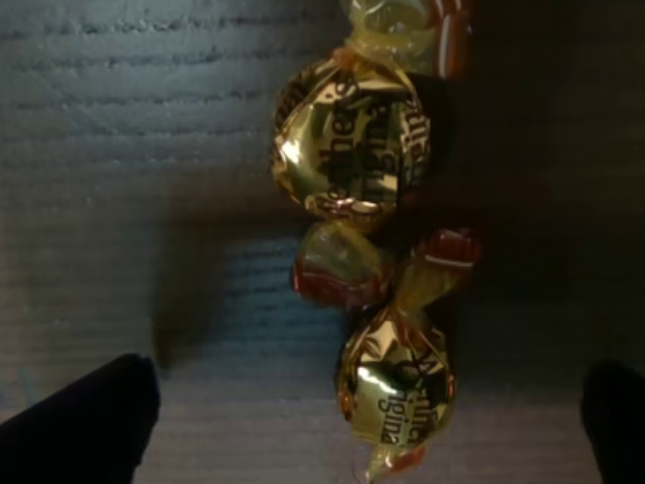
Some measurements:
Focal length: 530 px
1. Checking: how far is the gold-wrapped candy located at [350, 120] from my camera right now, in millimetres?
In camera coordinates, the gold-wrapped candy located at [350, 120] has a depth of 71 mm.
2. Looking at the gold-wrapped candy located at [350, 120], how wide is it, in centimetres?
For the gold-wrapped candy located at [350, 120], the width is 2.2 cm.
